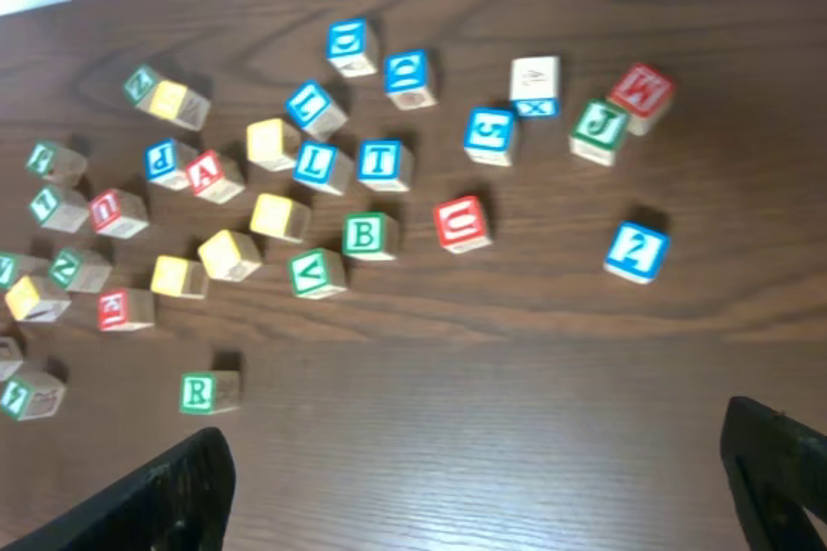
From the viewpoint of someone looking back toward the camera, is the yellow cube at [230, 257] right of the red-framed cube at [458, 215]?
Yes.

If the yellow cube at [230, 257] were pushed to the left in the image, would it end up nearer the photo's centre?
No.

